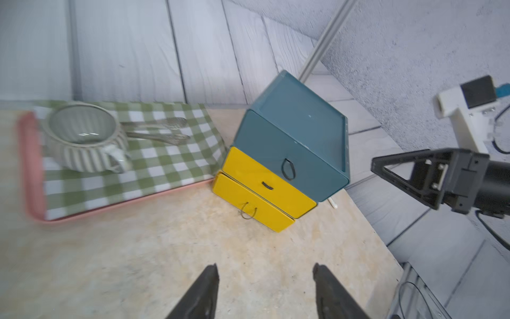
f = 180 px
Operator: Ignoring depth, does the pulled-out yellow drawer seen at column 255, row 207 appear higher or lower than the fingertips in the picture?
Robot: In the picture, the pulled-out yellow drawer seen at column 255, row 207 appears higher than the fingertips.
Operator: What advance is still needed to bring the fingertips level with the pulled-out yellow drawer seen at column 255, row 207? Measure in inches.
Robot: The pulled-out yellow drawer seen at column 255, row 207: 9.8 inches.
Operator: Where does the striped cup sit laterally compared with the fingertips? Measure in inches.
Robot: Something like 9.8 inches left.
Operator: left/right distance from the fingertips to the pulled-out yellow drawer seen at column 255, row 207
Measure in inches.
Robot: Estimate: 0.4 inches left.
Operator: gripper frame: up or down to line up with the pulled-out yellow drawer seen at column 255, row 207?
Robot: The gripper should go down.
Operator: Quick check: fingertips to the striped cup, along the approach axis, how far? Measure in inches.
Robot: Approx. 7.7 inches.
